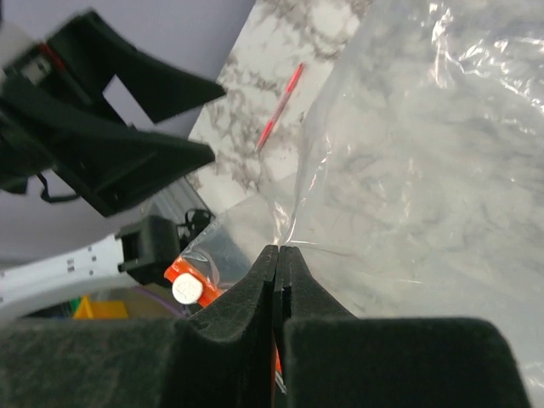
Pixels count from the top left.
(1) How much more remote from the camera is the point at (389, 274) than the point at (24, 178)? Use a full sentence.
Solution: Seen from the camera, the point at (389, 274) lies further off than the point at (24, 178) by about 88 mm.
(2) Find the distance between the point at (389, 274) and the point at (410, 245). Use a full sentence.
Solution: A straight line from the point at (389, 274) to the point at (410, 245) would be 38 mm long.
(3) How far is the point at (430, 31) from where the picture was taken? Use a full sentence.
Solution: From the lens, the point at (430, 31) is about 397 mm away.
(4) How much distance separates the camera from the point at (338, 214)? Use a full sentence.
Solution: The picture puts the point at (338, 214) at a depth of 445 mm.
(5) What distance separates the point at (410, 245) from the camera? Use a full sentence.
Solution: The depth of the point at (410, 245) is 373 mm.
